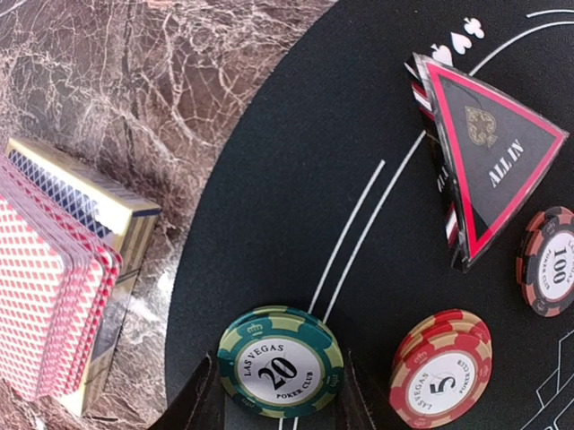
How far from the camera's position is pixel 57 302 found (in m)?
0.06

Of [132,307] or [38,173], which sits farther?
[132,307]

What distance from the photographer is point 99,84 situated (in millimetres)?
96

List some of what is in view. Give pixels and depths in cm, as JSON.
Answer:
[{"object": "green chip", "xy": [280, 361], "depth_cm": 8.4}]

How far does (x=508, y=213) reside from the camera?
78mm

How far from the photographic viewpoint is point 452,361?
83 mm

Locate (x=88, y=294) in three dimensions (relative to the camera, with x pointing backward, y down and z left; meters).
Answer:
(-0.072, 0.022, 0.052)

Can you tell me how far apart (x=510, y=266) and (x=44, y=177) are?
16.3 cm

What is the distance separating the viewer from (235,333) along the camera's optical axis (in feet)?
0.28

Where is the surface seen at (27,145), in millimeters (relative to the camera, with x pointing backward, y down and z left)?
(-81, -25, 89)

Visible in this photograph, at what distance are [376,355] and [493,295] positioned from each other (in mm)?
48

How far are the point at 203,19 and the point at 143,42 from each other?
24 millimetres

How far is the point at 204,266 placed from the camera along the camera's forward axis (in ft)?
0.31

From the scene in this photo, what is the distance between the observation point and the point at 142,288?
100 millimetres

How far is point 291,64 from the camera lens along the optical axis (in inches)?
3.53

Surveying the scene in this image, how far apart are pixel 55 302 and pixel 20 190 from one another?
0.04 metres
